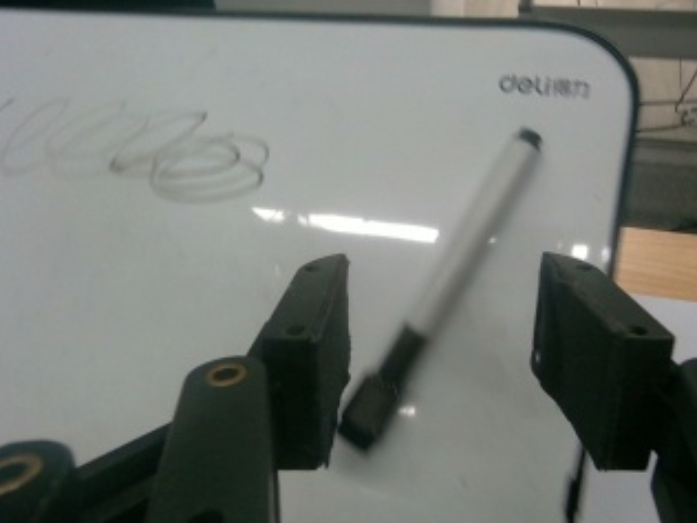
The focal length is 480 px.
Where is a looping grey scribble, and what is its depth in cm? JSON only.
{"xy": [131, 151], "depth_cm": 19.9}
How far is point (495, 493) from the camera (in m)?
0.16
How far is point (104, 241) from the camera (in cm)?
20.0
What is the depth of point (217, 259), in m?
0.19
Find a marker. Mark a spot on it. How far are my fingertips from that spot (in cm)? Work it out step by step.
Where the fingertips would meet: at (438, 292), depth ≈ 11.2 cm
Marker: at (453, 274), depth ≈ 16.2 cm
Forward = object depth − fingertip depth = 16.2 − 11.2 = 5.0 cm
Right of the fingertips ≈ 0.9 cm
Down from the fingertips ≈ -0.3 cm
Straight-line distance = √(forward² + right² + down²) = √(5.0² + 0.9² + (-0.3)²) = 5.1 cm
